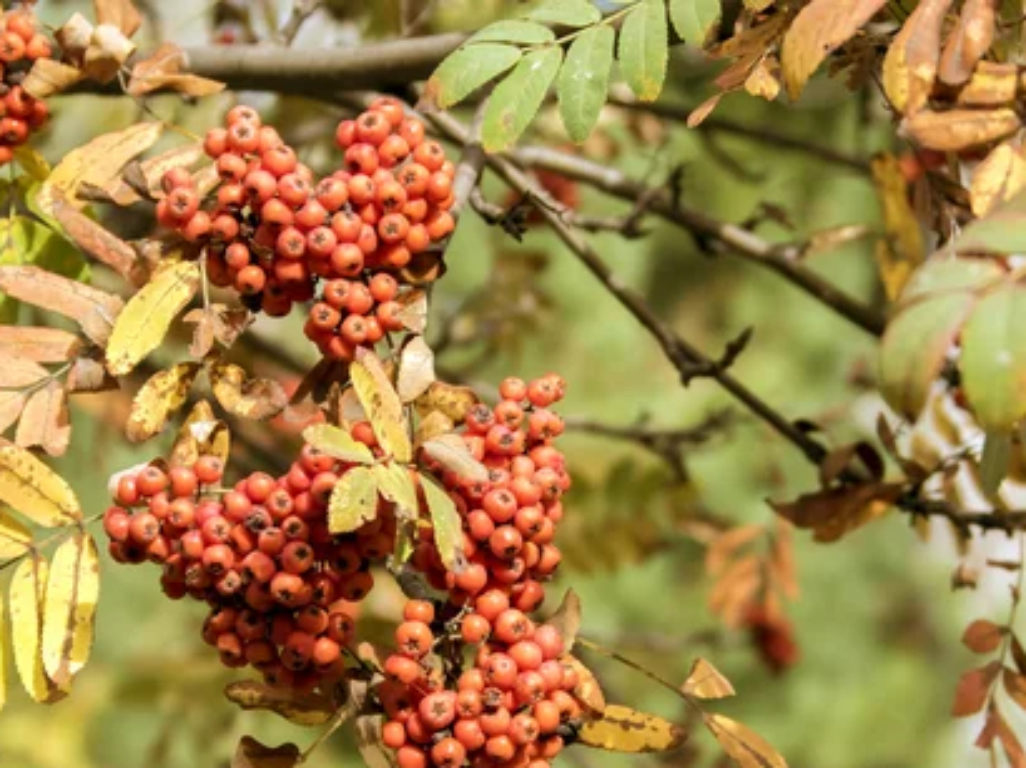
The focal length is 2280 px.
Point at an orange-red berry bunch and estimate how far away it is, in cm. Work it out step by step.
Pixel: (317, 219)
Opposite edges: (156, 214), (452, 224)
Size in pixels = sqrt((452 - 156)^2 + (224 - 214)^2) = 296 px
Real size: about 7.8 cm
Depth = focal length * real size / size in pixels = 2280 * 7.8 / 296 = 60.1 cm
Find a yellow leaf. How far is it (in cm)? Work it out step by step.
Pixel: (68, 608)
Opposite edges: (61, 688), (81, 533)
Size in pixels = sqrt((81 - 61)^2 + (688 - 533)^2) = 156 px
Real size: about 4.2 cm
Depth = focal length * real size / size in pixels = 2280 * 4.2 / 156 = 61.4 cm
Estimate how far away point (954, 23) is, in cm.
60.4
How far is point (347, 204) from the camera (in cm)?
60.1
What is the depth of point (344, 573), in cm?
59.6
